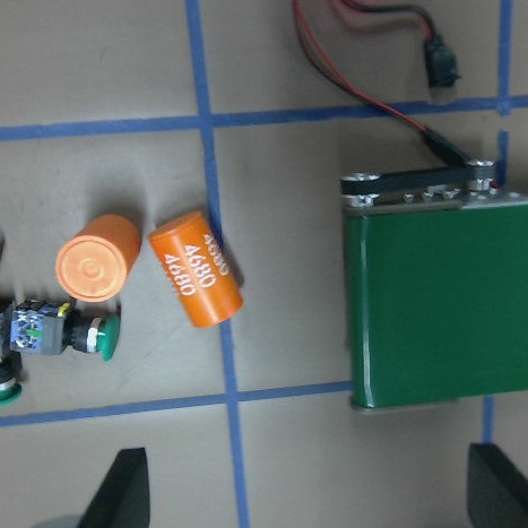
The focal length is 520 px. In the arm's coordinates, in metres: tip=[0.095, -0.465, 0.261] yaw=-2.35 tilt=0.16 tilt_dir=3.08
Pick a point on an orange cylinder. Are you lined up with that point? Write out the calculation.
Orange cylinder: pixel (185, 245)
Where the gripper would land: (242, 259)
Offset right in the picture ≈ -0.044 m
Offset up in the picture ≈ 0.023 m
Picture right, in the arm's axes = (cos(yaw), sin(yaw)) = (cos(-2.35), sin(-2.35)) = (-0.703, -0.711)
Picture up, in the arm's axes = (-sin(yaw), cos(yaw)) = (0.711, -0.703)
Move = offset right × picture right + offset up × picture up = -0.044 × (-0.703, -0.711) + 0.023 × (0.711, -0.703) = (0.047, 0.015) m
Target = tip + move = (0.095, -0.465) + (0.047, 0.015) = (0.142, -0.450) m
Length of the move = √(0.047² + 0.015²) = 0.049 m
Lined up (within 0.02 m)? 0.049 ≥ 0.02, so no
